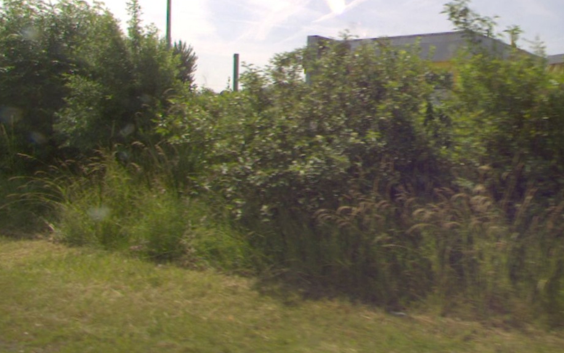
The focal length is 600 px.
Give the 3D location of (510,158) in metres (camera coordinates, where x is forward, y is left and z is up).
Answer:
(6.14, -2.42, 0.17)

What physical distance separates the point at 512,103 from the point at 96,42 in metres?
7.65

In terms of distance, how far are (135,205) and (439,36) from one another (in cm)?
1580

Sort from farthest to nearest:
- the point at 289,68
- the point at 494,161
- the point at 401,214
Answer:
the point at 289,68 > the point at 401,214 > the point at 494,161

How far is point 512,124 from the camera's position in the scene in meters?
5.60

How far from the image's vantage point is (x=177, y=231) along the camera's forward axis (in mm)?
7709

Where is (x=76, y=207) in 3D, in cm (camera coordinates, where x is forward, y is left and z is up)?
(913, 276, -38)

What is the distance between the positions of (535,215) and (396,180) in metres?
1.70

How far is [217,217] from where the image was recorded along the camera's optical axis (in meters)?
7.27

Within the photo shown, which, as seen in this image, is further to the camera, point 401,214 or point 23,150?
point 23,150

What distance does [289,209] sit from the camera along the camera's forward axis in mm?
7436

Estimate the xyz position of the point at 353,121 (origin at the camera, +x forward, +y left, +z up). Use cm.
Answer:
(694, -82, 61)

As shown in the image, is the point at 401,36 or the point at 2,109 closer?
the point at 2,109

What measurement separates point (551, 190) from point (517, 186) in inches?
15.5

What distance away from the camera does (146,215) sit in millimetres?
7992

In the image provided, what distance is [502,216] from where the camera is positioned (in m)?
5.90

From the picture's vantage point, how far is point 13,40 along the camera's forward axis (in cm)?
1183

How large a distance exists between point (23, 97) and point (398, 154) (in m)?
7.23

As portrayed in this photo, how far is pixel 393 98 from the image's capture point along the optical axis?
628 centimetres

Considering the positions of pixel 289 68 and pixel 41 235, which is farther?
pixel 41 235

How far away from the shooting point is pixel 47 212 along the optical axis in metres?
9.85

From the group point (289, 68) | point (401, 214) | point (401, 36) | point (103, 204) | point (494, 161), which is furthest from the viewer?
point (401, 36)

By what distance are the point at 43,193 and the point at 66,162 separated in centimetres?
81
